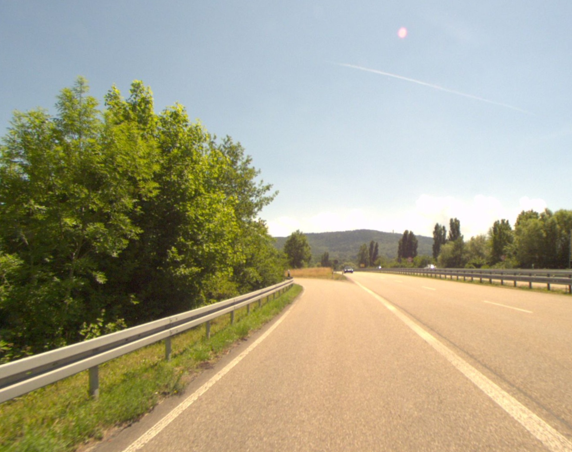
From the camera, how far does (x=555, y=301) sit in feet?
47.1

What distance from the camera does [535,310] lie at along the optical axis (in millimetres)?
11816

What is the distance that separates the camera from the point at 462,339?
314 inches

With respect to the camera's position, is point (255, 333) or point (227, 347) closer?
point (227, 347)

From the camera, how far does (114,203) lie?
8254 mm

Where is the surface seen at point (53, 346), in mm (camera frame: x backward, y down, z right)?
(-8211, 2329, -4276)

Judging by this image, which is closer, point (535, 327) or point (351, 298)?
point (535, 327)

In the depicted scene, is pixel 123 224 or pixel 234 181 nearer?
pixel 123 224

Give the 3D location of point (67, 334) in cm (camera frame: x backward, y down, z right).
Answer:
(-880, 224, -432)

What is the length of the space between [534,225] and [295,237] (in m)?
42.5

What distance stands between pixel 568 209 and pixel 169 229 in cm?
5960

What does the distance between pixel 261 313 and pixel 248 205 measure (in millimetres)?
7929

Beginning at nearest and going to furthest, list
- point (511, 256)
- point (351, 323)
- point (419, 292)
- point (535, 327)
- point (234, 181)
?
point (535, 327) < point (351, 323) < point (234, 181) < point (419, 292) < point (511, 256)

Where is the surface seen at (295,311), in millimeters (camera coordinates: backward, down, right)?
(-14912, 3192, 455)

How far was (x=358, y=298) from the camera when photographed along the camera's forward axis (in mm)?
19536

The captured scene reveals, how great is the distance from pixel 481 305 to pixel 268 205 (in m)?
11.3

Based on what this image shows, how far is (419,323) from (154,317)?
691 centimetres

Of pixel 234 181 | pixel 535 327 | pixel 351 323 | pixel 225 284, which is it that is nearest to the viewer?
pixel 535 327

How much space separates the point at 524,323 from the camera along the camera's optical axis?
9.44 m

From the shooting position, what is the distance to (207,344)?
820 centimetres

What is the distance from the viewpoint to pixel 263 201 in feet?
69.6

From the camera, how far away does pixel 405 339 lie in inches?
326

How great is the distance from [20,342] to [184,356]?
303 centimetres
